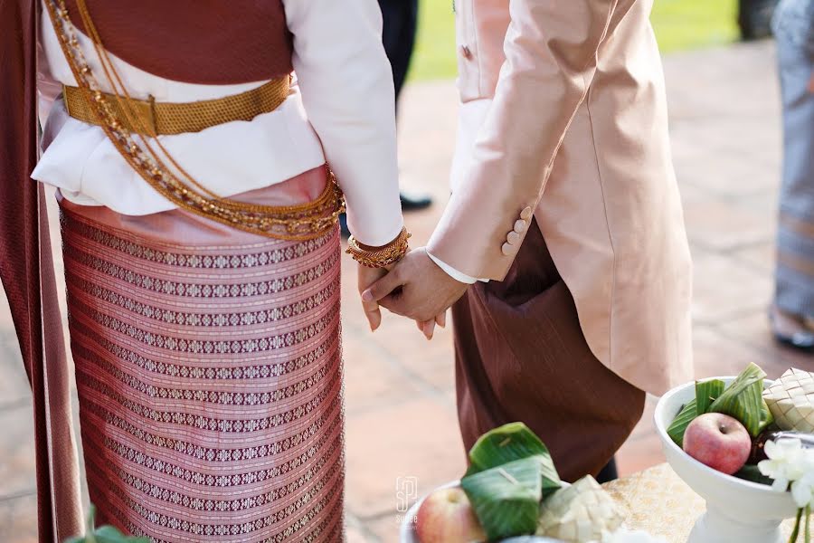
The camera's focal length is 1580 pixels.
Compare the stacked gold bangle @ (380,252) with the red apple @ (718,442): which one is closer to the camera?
the red apple
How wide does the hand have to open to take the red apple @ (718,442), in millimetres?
74 millimetres
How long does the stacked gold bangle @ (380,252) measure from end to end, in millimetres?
82 millimetres
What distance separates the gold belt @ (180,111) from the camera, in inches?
72.8 inches
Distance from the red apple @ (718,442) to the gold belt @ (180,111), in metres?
0.723 metres
